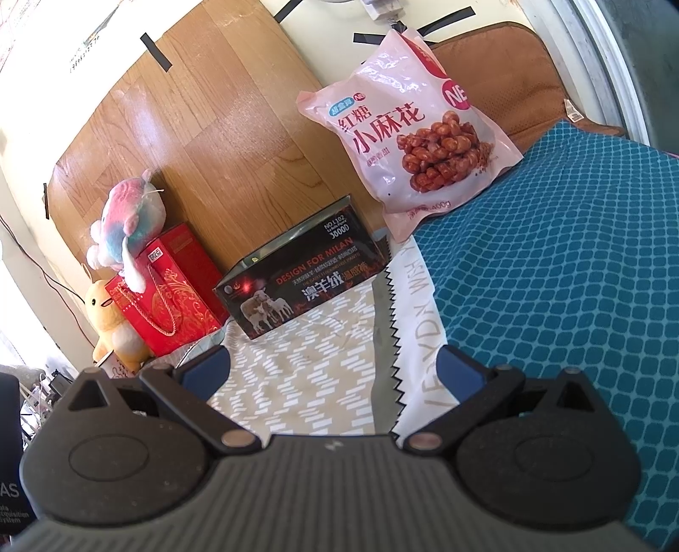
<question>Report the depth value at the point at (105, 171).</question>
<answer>21.3 in</answer>
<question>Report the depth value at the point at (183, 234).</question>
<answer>21.6 in</answer>
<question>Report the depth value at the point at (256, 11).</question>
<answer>15.5 in</answer>
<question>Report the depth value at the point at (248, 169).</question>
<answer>20.3 in</answer>
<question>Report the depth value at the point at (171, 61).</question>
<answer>17.3 in</answer>
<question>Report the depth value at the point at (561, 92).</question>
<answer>15.1 in</answer>
